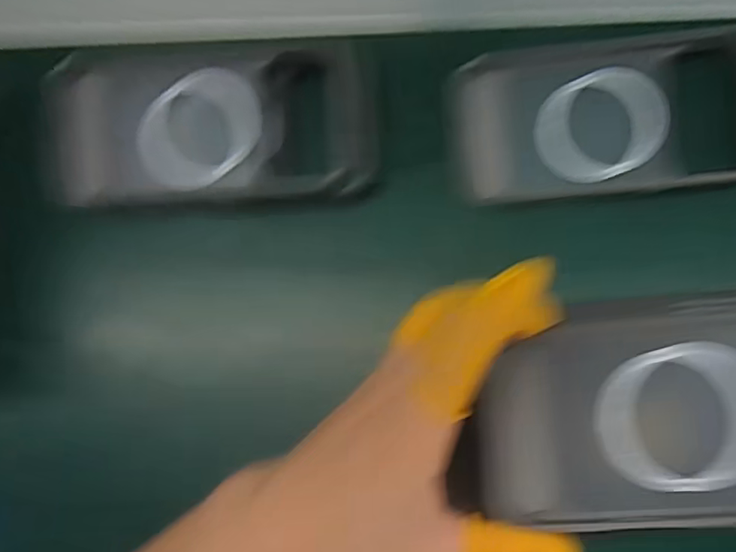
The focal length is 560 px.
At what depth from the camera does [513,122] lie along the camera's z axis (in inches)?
11.55

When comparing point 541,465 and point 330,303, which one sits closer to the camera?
point 541,465

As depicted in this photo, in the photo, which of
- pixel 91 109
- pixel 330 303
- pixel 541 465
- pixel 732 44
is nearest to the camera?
pixel 541 465

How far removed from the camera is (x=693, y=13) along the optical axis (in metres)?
0.281

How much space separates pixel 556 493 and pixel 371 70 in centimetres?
22.3

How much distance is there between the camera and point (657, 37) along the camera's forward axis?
28.3cm

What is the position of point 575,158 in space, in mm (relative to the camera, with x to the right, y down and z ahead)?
(110, -61, 287)

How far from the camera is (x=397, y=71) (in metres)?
0.306

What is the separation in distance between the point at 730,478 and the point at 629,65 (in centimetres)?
20.9

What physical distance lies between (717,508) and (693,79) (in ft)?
0.677

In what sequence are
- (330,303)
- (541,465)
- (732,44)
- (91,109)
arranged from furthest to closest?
1. (330,303)
2. (91,109)
3. (732,44)
4. (541,465)

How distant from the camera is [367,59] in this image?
11.79 inches

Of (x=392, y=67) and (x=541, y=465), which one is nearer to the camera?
(x=541, y=465)

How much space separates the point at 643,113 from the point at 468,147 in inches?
3.56

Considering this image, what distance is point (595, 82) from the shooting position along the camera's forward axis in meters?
0.287

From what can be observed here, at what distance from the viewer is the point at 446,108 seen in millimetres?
299

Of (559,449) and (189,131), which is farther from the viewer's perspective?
(189,131)

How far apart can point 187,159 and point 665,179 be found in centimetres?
24.3

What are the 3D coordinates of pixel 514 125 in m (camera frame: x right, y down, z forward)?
(0.078, -0.077, 0.293)

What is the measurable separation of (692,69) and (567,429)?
0.197 meters

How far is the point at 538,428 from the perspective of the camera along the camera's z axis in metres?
0.203

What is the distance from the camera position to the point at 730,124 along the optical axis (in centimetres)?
26.4

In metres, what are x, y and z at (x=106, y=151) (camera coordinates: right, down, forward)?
(-0.129, -0.060, 0.315)
